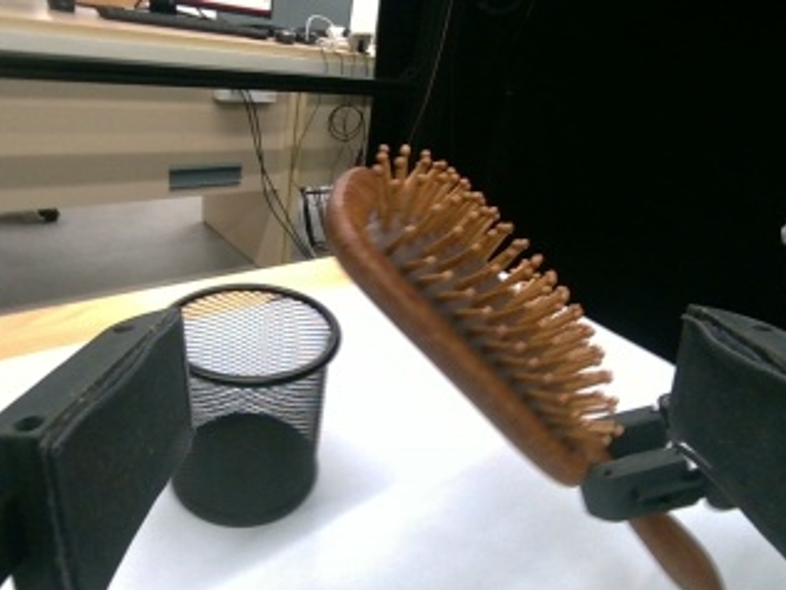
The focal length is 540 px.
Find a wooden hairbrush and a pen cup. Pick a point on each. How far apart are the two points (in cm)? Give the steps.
Wooden hairbrush: pixel (424, 247), depth ≈ 16.4 cm
Pen cup: pixel (262, 334), depth ≈ 30.6 cm
Offset in the image plane ≈ 8.6 cm
Depth offset = 30.6 - 16.4 = 14.2 cm
Total distance = sqrt(offset in the image plane^2 + depth offset^2) = sqrt(8.6^2 + 14.2^2) = 16.6 cm
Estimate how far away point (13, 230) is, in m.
1.844
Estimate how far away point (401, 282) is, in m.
0.159
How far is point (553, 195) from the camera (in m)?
1.395
